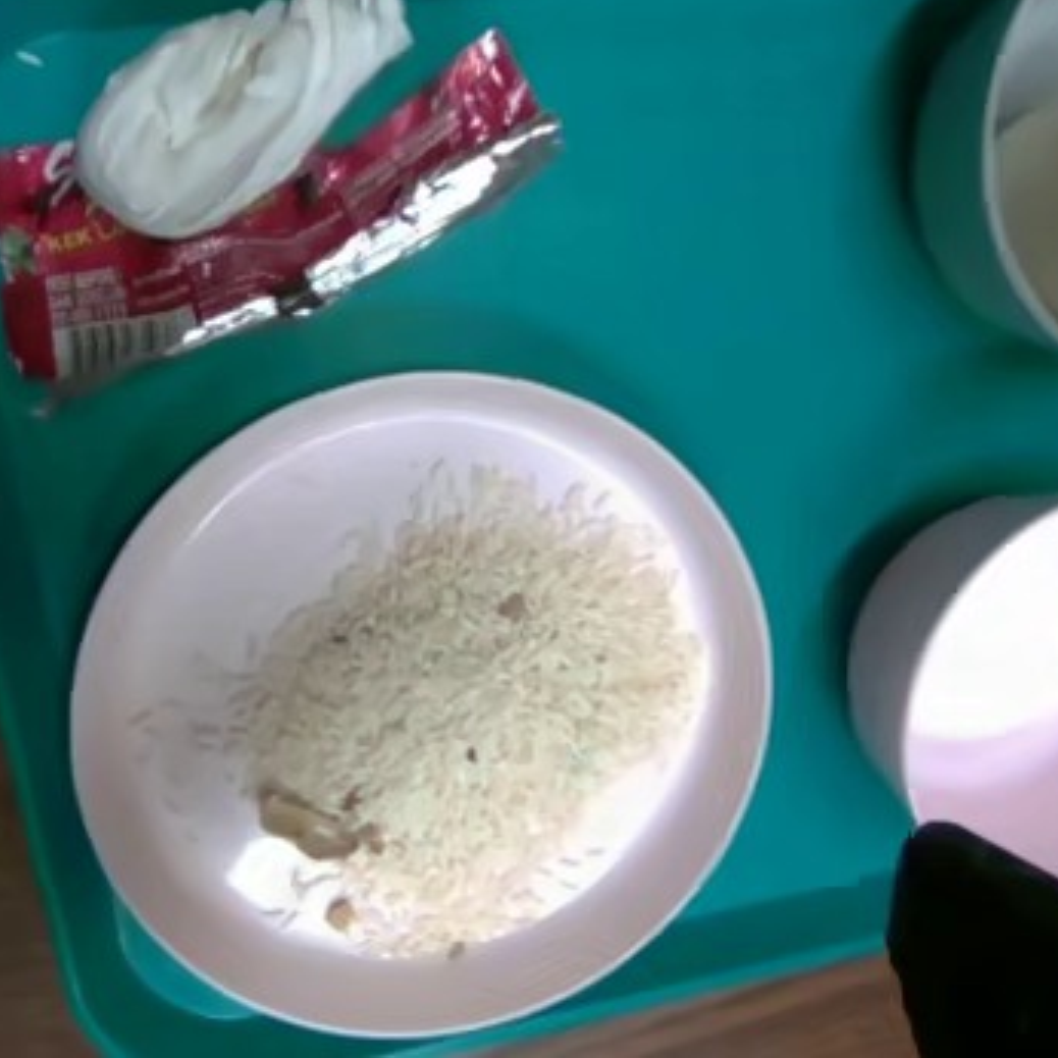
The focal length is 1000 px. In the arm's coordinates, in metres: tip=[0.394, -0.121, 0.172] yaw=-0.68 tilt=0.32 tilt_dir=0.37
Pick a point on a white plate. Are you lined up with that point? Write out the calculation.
White plate: at (209, 573)
Spot straight below the gripper: (311, 530)
Gap right in the image ≈ -0.026 m
Gap up in the image ≈ -0.009 m
Image right, in the arm's axes = (cos(yaw), sin(yaw)) = (cos(-0.68), sin(-0.68)) = (0.778, -0.629)
Image up, in the arm's axes = (-sin(yaw), cos(yaw)) = (0.629, 0.778)
Move = gap right · image right + gap up · image up = -0.026 · (0.778, -0.629) + (-0.009) · (0.629, 0.778) = (-0.026, 0.009) m
New position = tip + move = (0.394, -0.121) + (-0.026, 0.009) = (0.368, -0.112) m
Length of the move = √((-0.026)² + 0.009²) = 0.028 m
Lined up (within 0.02 m)? 0.028 ≥ 0.02, so no
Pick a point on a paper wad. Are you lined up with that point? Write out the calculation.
Paper wad: at (243, 99)
Spot straight below the gripper: (311, 530)
Gap right in the image ≈ -0.016 m
Gap up in the image ≈ 0.100 m
Image right, in the arm's axes = (cos(yaw), sin(yaw)) = (cos(-0.68), sin(-0.68)) = (0.778, -0.629)
Image up, in the arm's axes = (-sin(yaw), cos(yaw)) = (0.629, 0.778)
Move = gap right · image right + gap up · image up = -0.016 · (0.778, -0.629) + 0.100 · (0.629, 0.778) = (0.050, 0.088) m
New position = tip + move = (0.394, -0.121) + (0.050, 0.088) = (0.444, -0.033) m
Length of the move = √(0.050² + 0.088²) = 0.101 m
Lined up (within 0.02 m)? 0.101 ≥ 0.02, so no
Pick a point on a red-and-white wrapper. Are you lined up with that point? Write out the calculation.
Red-and-white wrapper: at (331, 236)
Spot straight below the gripper: (311, 530)
Gap right in the image ≈ 0.005 m
Gap up in the image ≈ 0.072 m
Image right, in the arm's axes = (cos(yaw), sin(yaw)) = (cos(-0.68), sin(-0.68)) = (0.778, -0.629)
Image up, in the arm's axes = (-sin(yaw), cos(yaw)) = (0.629, 0.778)
Move = gap right · image right + gap up · image up = 0.005 · (0.778, -0.629) + 0.072 · (0.629, 0.778) = (0.049, 0.053) m
New position = tip + move = (0.394, -0.121) + (0.049, 0.053) = (0.443, -0.068) m
Length of the move = √(0.049² + 0.053²) = 0.072 m
Lined up (within 0.02 m)? 0.072 ≥ 0.02, so no
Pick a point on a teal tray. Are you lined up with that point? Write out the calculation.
Teal tray: at (756, 359)
Spot straight below the gripper: (311, 530)
Gap right in the image ≈ 0.125 m
Gap up in the image ≈ 0.044 m
Image right, in the arm's axes = (cos(yaw), sin(yaw)) = (cos(-0.68), sin(-0.68)) = (0.778, -0.629)
Image up, in the arm's axes = (-sin(yaw), cos(yaw)) = (0.629, 0.778)
Move = gap right · image right + gap up · image up = 0.125 · (0.778, -0.629) + 0.044 · (0.629, 0.778) = (0.125, -0.044) m
New position = tip + move = (0.394, -0.121) + (0.125, -0.044) = (0.519, -0.165) m
Length of the move = √(0.125² + (-0.044)²) = 0.133 m
Lined up (within 0.02 m)? 0.133 ≥ 0.02, so no
